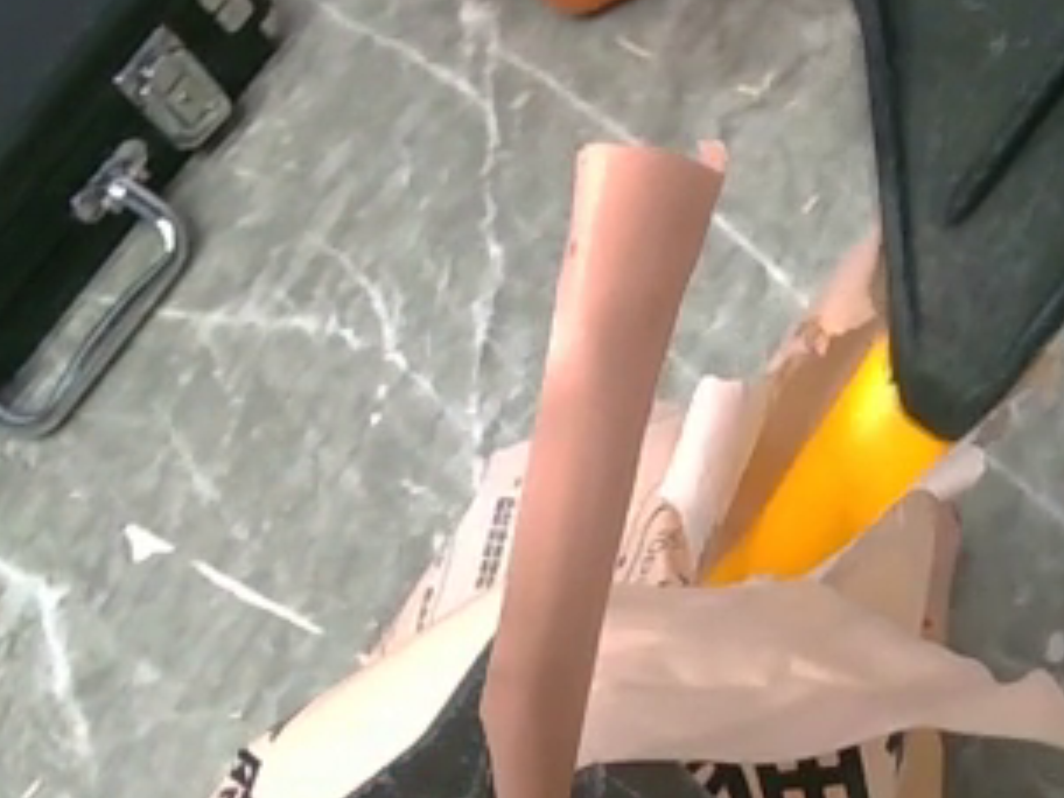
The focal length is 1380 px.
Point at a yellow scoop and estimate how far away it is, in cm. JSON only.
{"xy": [862, 460], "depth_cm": 23.5}
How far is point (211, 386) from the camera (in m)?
0.484
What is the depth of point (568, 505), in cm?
9.3
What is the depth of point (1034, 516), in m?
0.357
